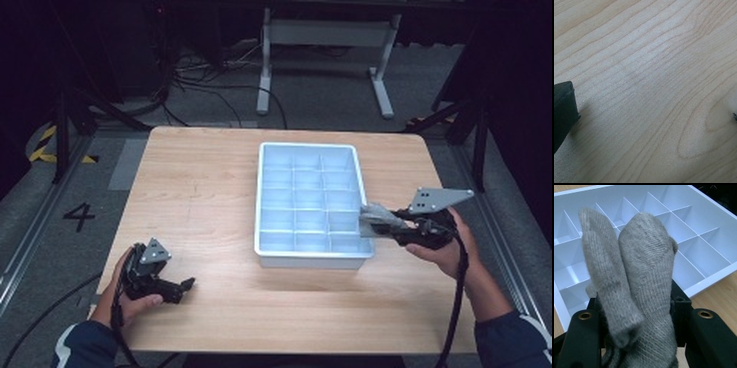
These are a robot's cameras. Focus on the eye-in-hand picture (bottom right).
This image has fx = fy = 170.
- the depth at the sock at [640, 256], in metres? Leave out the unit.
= 0.076
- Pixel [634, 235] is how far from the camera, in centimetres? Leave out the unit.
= 8.0
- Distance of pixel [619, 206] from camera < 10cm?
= nope
